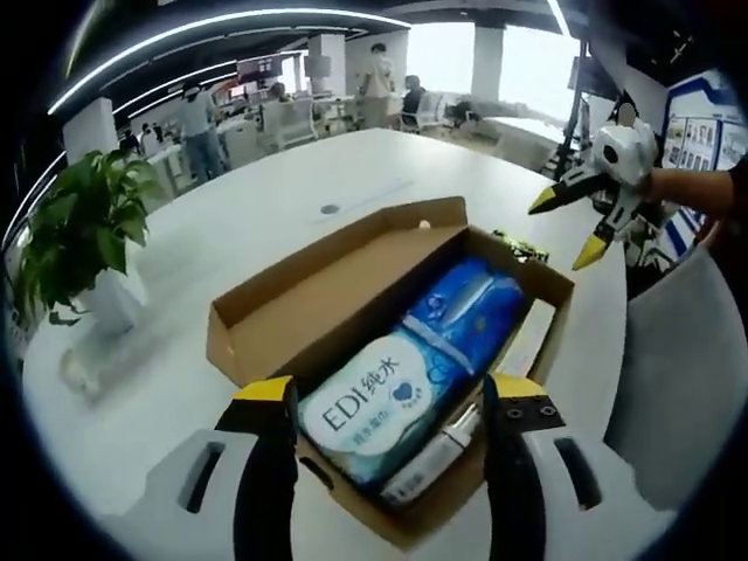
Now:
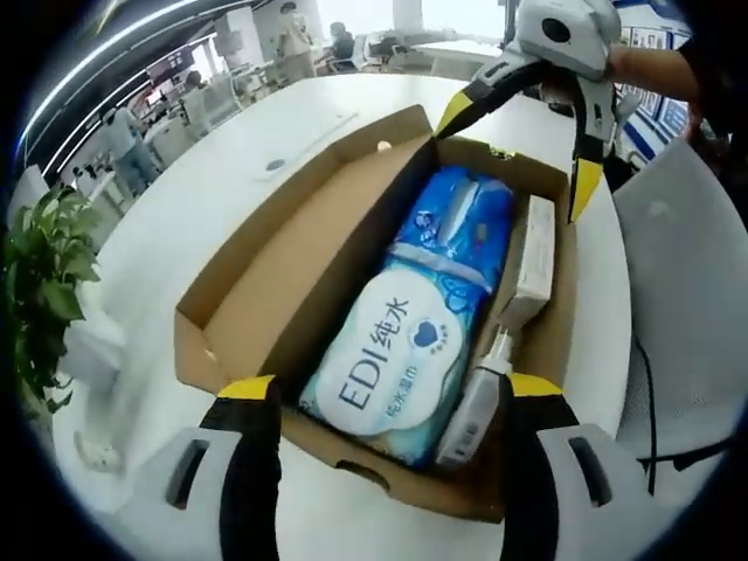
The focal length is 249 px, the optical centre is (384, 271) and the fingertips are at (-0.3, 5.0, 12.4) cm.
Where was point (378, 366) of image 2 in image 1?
[359, 403]
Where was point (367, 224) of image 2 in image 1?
[390, 292]
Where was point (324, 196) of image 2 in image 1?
[363, 255]
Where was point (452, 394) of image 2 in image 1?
[410, 443]
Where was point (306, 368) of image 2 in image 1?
[304, 389]
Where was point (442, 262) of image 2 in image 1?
[438, 340]
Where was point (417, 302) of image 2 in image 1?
[406, 366]
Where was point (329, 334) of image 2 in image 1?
[330, 369]
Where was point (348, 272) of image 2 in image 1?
[363, 326]
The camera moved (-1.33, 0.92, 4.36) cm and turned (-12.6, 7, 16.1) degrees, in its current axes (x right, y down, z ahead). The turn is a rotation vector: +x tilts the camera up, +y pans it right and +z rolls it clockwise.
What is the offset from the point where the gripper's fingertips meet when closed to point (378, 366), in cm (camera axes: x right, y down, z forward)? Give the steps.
In image 1: (359, 403)
Lens distortion: too large to triangulate
Estimated depth ≈ 14.0 cm
Right of the camera ≈ -0.4 cm
Down from the camera ≈ 5.6 cm
From the fingertips = (right, down, depth) - fingertips = (-0.4, 5.6, 14.0) - (-0.3, 5.0, 12.4) = (-0.1, 0.6, 1.6) cm
Between the fingers? no
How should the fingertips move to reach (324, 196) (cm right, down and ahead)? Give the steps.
In image 1: (363, 255)
Lens distortion: too large to triangulate
Estimated depth ≈ 28.2 cm
Right of the camera ≈ -7.2 cm
Down from the camera ≈ -8.9 cm
From the fingertips = (right, down, depth) - fingertips = (-7.2, -8.9, 28.2) - (-0.3, 5.0, 12.4) = (-6.9, -13.9, 15.8) cm
Between the fingers? no
